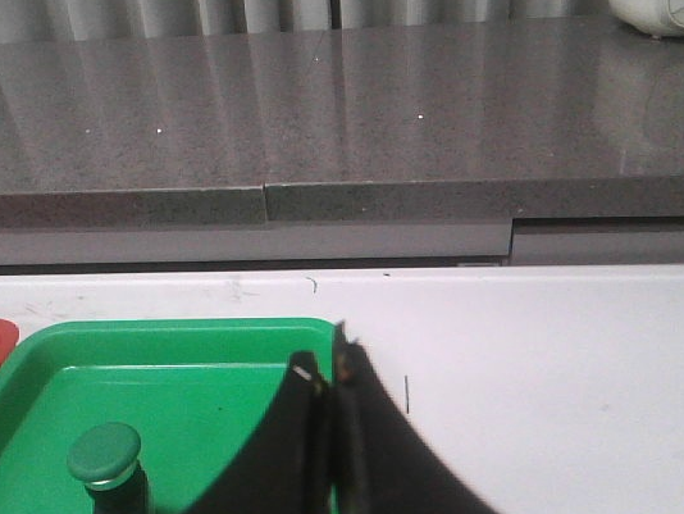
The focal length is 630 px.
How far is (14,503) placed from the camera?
0.40 meters

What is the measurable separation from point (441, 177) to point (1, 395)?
1.259ft

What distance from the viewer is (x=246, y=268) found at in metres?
0.62

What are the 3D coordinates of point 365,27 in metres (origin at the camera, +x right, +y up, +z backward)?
(0.043, 0.411, -1.117)

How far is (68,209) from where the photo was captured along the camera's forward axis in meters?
0.58

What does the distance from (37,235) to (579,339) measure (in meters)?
0.50

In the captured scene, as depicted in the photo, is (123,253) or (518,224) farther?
(123,253)

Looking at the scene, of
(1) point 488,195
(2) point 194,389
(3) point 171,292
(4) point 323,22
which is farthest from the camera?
(4) point 323,22

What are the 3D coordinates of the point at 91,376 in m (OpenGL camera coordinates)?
(-0.197, -0.093, -0.496)

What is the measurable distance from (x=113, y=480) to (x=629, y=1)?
0.89 metres

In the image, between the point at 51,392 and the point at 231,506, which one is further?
the point at 51,392

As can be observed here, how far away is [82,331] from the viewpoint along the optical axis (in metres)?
0.50

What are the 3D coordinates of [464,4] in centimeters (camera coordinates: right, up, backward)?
(21.6, 44.6, -110.8)

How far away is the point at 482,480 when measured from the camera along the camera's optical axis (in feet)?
1.32

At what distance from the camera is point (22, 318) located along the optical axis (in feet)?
1.87

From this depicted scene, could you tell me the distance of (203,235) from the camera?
605 millimetres

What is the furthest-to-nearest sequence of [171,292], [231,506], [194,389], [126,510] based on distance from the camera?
[171,292] > [194,389] > [126,510] > [231,506]

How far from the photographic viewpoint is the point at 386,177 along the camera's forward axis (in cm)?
56.2

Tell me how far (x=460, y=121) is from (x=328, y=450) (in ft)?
2.01

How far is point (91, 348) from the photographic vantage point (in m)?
0.50

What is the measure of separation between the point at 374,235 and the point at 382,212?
0.04 meters

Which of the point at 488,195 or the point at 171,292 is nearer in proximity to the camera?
the point at 488,195

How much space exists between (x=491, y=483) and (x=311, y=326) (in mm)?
168
